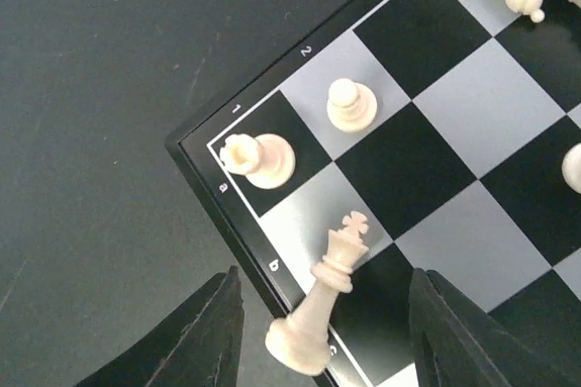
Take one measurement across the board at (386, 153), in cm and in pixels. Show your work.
Real span ≈ 12.8 cm
Opposite edges: (172, 153), (564, 153)
Span in pixels = 564 − 172 = 392 px
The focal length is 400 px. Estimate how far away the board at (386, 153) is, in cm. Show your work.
Depth = focal length × real span / span in pixels = 400 × 12.8 / 392 = 13.1 cm
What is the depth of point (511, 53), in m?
0.120
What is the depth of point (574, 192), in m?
0.112
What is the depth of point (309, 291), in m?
0.121
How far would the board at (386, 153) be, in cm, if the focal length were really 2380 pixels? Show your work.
Depth = focal length × real span / span in pixels = 2380 × 12.8 / 392 = 77.7 cm
